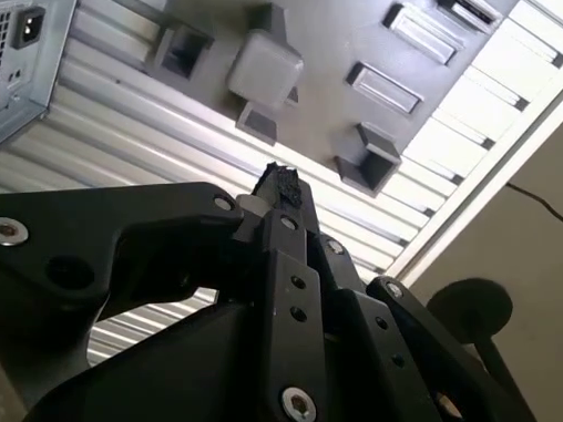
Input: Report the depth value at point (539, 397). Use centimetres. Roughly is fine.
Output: 195 centimeters.
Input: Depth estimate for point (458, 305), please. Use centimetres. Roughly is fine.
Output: 160 centimeters.
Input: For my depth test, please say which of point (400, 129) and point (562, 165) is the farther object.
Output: Point (562, 165).
